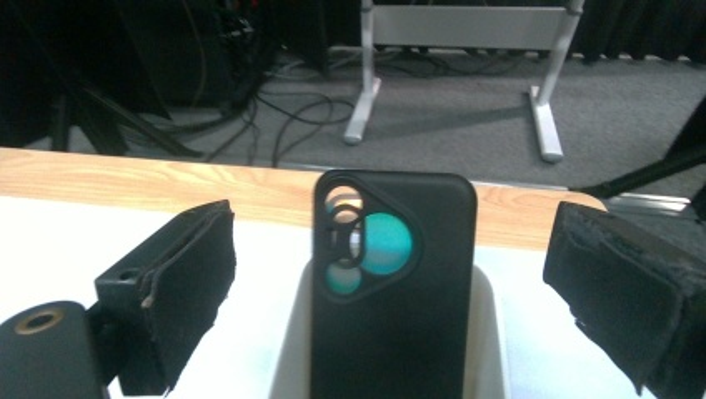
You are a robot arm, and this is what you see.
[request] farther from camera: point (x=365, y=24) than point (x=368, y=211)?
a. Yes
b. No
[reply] a
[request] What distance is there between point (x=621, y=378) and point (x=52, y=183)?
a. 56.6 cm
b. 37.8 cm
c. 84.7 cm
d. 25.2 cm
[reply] a
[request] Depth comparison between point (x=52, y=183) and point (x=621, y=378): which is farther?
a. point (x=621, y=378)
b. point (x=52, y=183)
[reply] b
